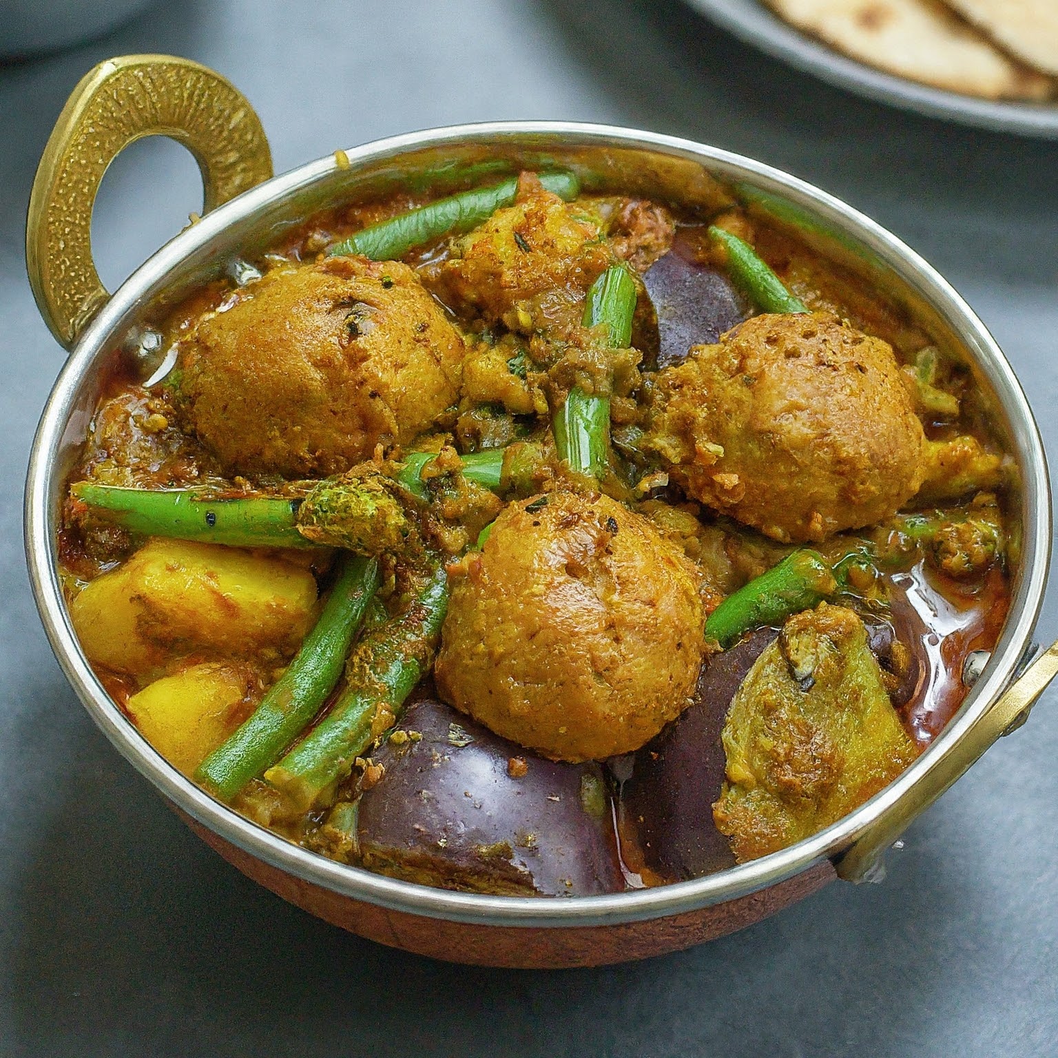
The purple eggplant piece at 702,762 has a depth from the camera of 230 mm.
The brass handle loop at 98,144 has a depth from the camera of 253 mm.
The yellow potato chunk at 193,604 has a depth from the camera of 239 mm.
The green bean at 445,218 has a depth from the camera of 276 mm.
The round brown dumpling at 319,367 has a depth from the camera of 240 mm.
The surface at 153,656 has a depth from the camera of 243 mm.
